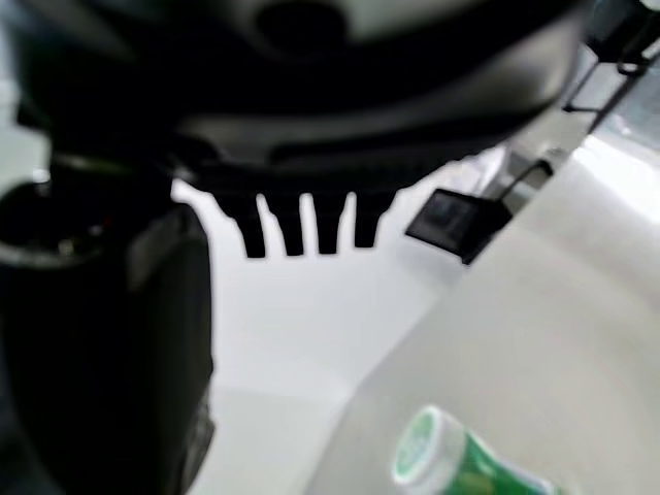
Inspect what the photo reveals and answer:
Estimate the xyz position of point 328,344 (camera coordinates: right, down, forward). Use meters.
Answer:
(-0.001, 0.233, 0.834)

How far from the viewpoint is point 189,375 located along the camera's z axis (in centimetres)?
7.5

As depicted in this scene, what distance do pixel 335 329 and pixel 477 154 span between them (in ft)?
2.696

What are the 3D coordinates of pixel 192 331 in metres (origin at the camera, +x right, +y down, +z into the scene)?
(-0.033, 0.018, 0.075)

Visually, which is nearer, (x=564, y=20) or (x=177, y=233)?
(x=564, y=20)

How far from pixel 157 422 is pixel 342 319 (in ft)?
2.721

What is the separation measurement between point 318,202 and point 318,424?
745 mm

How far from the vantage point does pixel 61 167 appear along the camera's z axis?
5.8 cm

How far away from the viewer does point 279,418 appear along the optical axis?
2.388 ft

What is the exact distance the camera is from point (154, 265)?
0.203 feet

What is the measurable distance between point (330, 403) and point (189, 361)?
2.472 feet

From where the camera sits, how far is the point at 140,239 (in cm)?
5.8

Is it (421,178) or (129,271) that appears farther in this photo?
(421,178)

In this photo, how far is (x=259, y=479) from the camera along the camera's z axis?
0.667 metres

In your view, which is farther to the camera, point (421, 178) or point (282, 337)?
point (282, 337)

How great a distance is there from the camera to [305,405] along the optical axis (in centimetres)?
74.6

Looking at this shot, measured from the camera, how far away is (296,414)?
0.735 m

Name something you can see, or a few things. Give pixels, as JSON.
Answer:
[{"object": "bottle", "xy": [469, 465]}]
